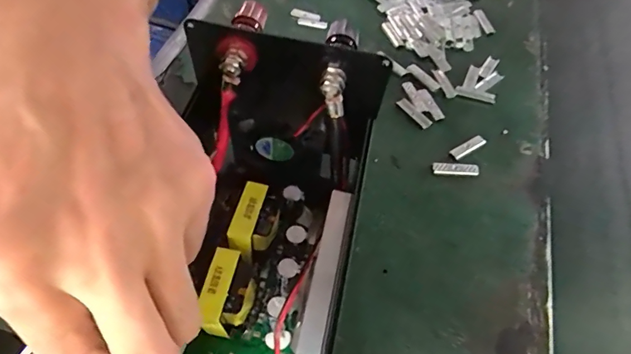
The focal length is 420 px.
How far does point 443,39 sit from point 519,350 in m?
0.247

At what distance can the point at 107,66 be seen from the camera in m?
0.149

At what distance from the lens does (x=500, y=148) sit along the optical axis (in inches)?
11.87

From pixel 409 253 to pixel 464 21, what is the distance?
0.757 feet

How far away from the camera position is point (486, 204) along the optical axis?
0.896ft

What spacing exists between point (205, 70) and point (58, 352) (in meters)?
0.135

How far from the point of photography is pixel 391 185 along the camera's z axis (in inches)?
10.86

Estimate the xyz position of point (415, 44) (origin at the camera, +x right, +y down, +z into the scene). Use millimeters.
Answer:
(83, -110, 352)

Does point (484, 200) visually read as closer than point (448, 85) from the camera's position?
Yes

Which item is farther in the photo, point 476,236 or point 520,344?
point 476,236

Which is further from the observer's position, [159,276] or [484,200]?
[484,200]

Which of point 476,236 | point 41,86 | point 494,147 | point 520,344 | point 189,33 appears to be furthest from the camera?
point 494,147

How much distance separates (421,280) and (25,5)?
223mm

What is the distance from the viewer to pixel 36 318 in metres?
0.125

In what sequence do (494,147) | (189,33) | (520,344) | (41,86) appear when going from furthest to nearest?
(494,147) > (520,344) > (189,33) > (41,86)

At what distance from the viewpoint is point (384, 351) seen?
8.59 inches

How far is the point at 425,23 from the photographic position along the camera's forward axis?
0.365 meters

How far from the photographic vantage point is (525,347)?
0.733 ft

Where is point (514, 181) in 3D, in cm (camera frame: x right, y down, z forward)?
(13.3, 0.3, 28.5)

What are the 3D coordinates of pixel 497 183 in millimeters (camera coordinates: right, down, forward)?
(122, 4, 283)

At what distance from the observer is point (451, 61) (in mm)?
347

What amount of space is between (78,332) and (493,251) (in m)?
0.216

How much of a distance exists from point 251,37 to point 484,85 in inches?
8.56
